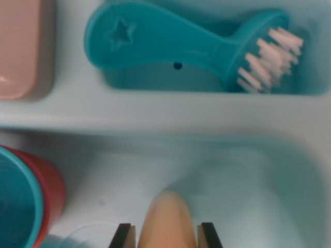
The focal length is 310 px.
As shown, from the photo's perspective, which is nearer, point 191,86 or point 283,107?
point 283,107

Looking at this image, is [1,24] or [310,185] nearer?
[1,24]

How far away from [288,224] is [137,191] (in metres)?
0.085

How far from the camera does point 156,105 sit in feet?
0.415

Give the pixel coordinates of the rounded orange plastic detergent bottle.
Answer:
(167,222)

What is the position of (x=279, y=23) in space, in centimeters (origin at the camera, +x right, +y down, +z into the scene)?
(4.8, -4.5, 13.8)

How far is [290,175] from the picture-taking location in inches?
6.24

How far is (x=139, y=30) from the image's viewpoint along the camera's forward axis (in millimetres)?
128

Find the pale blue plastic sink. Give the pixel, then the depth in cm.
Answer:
[155,111], 12.6 cm

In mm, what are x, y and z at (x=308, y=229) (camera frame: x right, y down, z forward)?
(63, 45, 142)

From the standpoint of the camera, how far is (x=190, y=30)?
5.21 inches

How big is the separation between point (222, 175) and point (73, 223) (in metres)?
0.093

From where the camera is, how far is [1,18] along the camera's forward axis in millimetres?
113

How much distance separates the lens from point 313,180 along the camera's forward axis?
136 millimetres

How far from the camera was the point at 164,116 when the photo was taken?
4.98 inches

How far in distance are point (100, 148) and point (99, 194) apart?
1.08 inches

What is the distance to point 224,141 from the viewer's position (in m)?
0.183

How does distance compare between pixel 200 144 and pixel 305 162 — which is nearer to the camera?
pixel 305 162

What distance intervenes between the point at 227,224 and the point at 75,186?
0.093 meters
